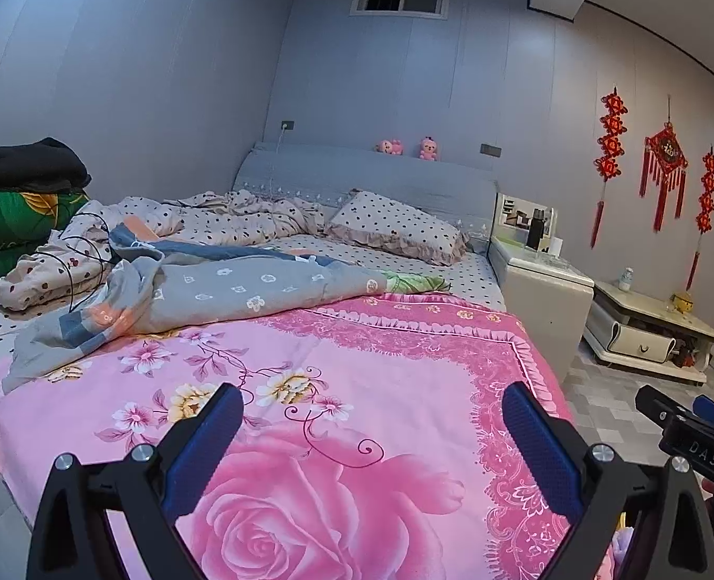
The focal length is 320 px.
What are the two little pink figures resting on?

They are sitting on top of the bed's headboard.

Give the depth of the polka-dot duvet at 247,214 relative to the camera.

about 1.77 m

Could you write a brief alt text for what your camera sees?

A bedroom with an unmade bed, rumpled bedding and red tasselled decorations on the wall.

So how far away from us is the grey patterned blanket at 247,288 in this picture?

about 0.80 m

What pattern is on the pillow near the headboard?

It has small dark polka dots on a pale background.

